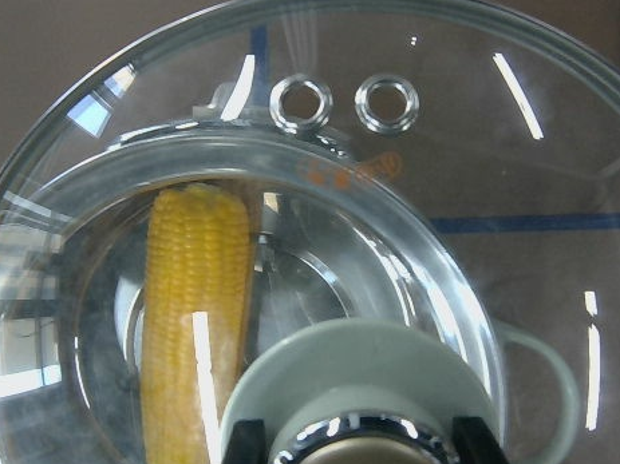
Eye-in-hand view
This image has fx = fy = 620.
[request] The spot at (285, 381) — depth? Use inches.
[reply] 6.2
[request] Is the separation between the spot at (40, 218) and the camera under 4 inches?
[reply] nope
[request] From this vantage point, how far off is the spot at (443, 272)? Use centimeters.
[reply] 25.9
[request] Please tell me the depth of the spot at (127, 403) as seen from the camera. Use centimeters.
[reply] 26.6
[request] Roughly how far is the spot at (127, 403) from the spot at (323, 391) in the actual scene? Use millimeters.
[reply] 141
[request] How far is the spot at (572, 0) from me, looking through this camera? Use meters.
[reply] 0.365
